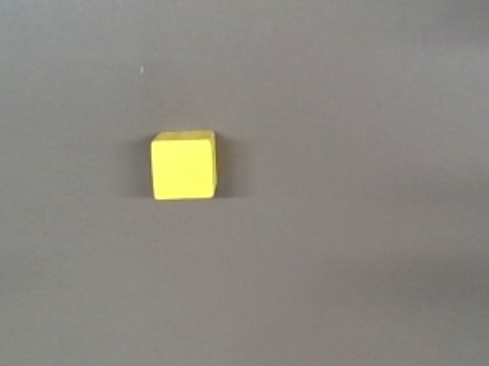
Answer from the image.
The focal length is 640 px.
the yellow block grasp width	5cm
